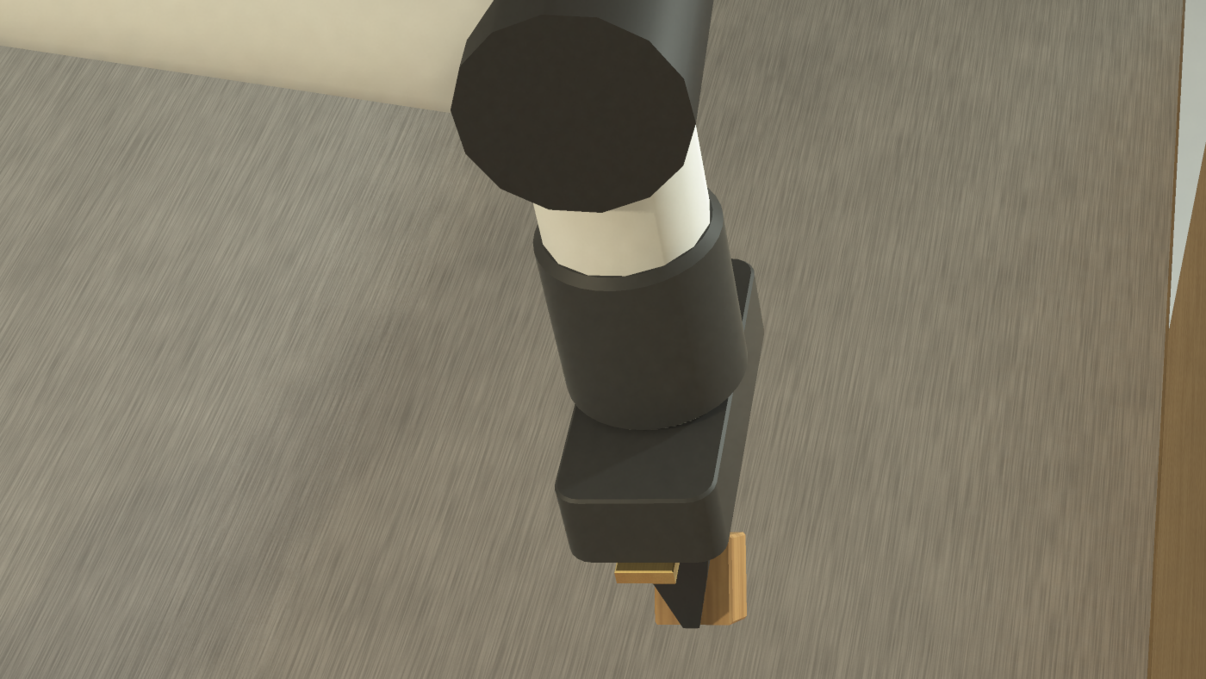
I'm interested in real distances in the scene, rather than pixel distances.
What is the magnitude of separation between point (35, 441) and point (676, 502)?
1.924ft

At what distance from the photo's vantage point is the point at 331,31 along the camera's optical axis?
0.716 m

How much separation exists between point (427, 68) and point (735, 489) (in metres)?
0.187

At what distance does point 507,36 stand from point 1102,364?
2.262 feet

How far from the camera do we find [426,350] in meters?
1.322

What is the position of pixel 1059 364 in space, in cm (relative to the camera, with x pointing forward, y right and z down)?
(131.0, 24.4, 1.4)

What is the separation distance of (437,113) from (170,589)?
404 millimetres

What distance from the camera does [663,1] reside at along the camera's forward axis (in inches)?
27.91

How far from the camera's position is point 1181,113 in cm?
264.0

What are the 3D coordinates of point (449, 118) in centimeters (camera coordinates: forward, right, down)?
(147.8, -9.3, -13.4)

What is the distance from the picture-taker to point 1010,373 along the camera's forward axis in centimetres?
130.5

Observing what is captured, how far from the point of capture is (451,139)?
146.3 centimetres

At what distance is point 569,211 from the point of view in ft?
2.467

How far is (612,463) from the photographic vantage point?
79.6cm

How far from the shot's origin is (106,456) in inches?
49.70

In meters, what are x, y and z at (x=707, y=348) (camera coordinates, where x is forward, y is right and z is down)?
(0.788, 0.034, 0.003)

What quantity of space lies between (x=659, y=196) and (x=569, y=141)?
4.4 cm

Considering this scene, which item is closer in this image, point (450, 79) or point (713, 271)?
point (450, 79)

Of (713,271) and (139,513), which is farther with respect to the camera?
(139,513)

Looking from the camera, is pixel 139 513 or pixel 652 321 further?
pixel 139 513

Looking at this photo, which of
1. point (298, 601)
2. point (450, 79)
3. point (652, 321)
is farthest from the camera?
point (298, 601)

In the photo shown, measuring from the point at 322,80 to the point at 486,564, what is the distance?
511mm

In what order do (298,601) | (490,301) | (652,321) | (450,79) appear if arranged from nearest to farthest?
(450,79) → (652,321) → (298,601) → (490,301)
